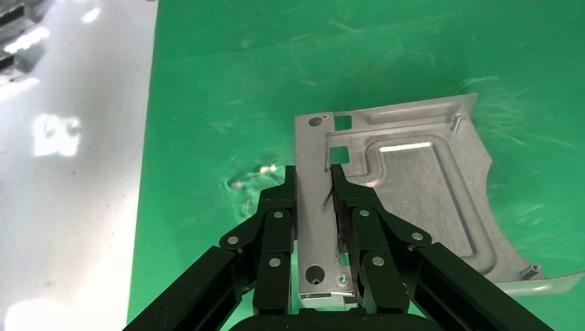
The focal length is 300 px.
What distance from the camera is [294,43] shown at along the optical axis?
9.15 inches

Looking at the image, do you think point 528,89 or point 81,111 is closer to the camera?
point 528,89

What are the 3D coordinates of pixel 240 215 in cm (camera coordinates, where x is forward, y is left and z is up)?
(20.6, 3.6, -3.2)

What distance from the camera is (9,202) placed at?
1.409 ft

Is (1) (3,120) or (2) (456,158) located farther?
(1) (3,120)

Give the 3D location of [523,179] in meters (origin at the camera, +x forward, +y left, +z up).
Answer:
(0.179, -0.138, -0.006)

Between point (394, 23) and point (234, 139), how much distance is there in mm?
146

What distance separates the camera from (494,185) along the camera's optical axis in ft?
0.596

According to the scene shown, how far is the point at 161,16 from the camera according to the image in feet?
0.883

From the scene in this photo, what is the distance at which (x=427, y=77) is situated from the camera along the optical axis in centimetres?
20.5

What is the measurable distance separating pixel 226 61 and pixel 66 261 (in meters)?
0.356

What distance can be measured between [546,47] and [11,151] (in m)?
0.637

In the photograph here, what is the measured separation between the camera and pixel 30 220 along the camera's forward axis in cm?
41.7

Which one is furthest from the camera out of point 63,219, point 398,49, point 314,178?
point 63,219

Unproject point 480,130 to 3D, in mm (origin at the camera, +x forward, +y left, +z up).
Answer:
(190, -119, 25)

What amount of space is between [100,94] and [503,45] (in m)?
0.474

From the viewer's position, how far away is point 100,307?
37.0 centimetres

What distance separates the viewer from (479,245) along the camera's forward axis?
0.149 m

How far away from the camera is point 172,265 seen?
207mm

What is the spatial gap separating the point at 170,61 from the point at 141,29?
0.794 feet

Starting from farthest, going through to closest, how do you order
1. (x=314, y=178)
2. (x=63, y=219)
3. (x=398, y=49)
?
(x=63, y=219), (x=398, y=49), (x=314, y=178)

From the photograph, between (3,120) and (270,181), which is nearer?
(270,181)

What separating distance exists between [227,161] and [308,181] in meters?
0.085
